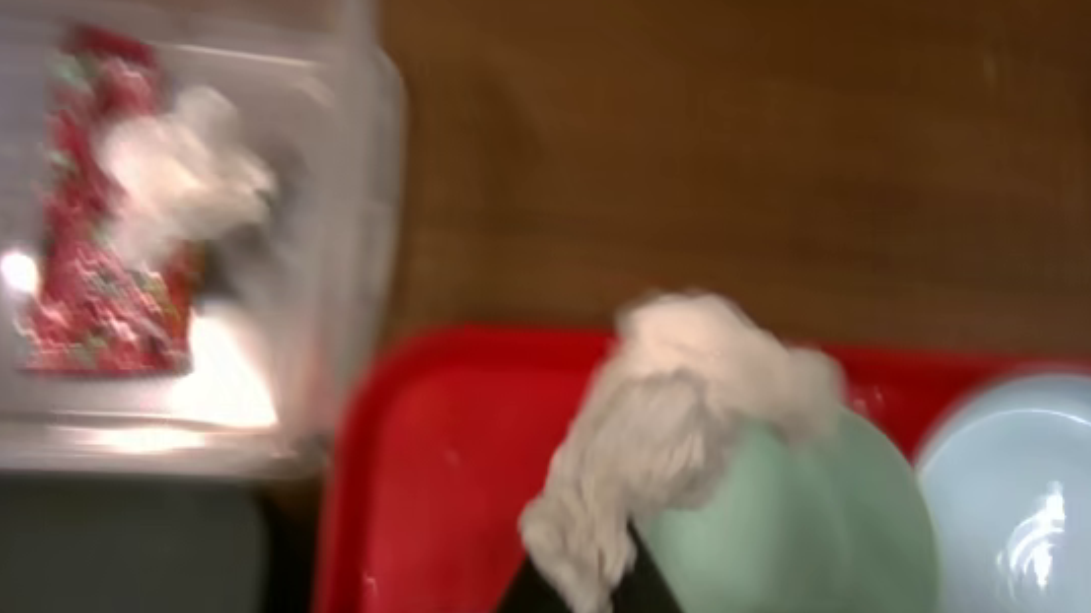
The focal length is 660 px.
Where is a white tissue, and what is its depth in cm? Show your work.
Location: (181, 163)
Opposite edges: (154, 117), (202, 238)
Apparent span = √((202 - 154)² + (238 - 117)²) = 130 px
Physical span ≈ 5.2 cm
Depth = focal length × physical span / apparent span = 660 × 5.2 / 130 = 26.4 cm
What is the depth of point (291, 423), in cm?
25.3
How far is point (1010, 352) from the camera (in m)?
0.297
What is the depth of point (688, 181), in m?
0.290
